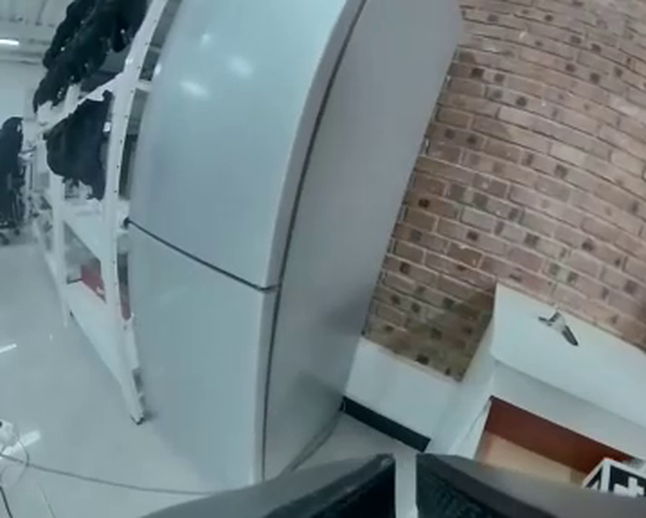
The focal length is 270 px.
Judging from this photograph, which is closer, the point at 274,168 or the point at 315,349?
the point at 274,168

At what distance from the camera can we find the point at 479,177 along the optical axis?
76.6 centimetres

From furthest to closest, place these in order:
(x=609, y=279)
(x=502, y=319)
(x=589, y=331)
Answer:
(x=609, y=279) → (x=589, y=331) → (x=502, y=319)

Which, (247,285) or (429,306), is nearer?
(247,285)

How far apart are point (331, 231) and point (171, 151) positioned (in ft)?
1.143

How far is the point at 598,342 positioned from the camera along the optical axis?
1.309 ft

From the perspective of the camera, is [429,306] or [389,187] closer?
[389,187]

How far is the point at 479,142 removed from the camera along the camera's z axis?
75.9 cm

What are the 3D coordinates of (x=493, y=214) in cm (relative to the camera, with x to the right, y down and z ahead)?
(51.9, -16.0, 74.6)

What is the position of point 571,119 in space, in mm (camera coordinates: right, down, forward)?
(703, -482, 591)

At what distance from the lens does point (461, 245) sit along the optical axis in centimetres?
80.7

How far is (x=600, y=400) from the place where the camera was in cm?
17.7

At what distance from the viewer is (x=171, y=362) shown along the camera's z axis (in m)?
0.622

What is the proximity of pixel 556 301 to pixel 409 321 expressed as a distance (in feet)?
1.690

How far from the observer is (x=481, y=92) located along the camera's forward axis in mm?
745

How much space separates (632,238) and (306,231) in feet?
3.051

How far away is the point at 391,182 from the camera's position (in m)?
0.723

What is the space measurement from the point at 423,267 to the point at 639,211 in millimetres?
738

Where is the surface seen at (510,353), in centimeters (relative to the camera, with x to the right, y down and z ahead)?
(22.1, 10.8, 25.8)

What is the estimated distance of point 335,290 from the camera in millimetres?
672

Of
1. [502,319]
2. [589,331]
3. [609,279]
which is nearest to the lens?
[502,319]

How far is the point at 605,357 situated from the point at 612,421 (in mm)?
190

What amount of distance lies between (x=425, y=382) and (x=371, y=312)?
0.342 metres
